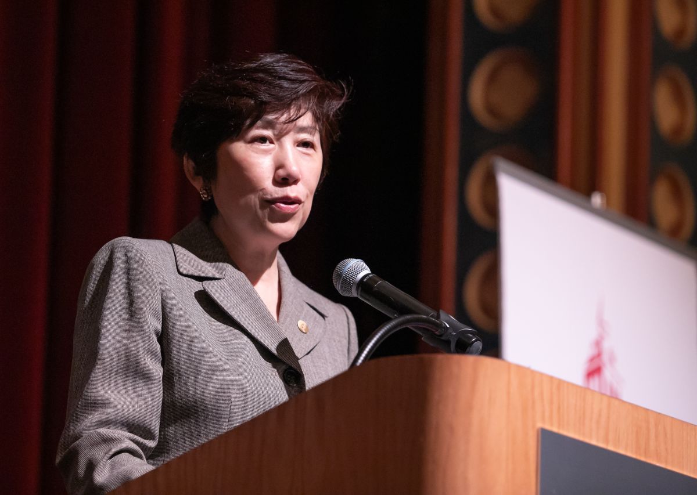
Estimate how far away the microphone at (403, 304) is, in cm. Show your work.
Edges: (336, 266), (479, 354)
True size parallel to the image plane: about 21.1 cm
Size in pixels = sqrt((479 - 336)^2 + (354 - 266)^2) = 168 px
Focal length: about 4620 px
Depth = focal length * true size / size in pixels = 4620 * 21.1 / 168 = 580.2 cm
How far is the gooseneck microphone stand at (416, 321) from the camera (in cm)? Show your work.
Edges: (355, 358), (482, 345)
True size parallel to the image plane: about 15.9 cm
Size in pixels = sqrt((482 - 355)^2 + (358 - 345)^2) = 128 px
Depth = focal length * true size / size in pixels = 4620 * 15.9 / 128 = 573.9 cm
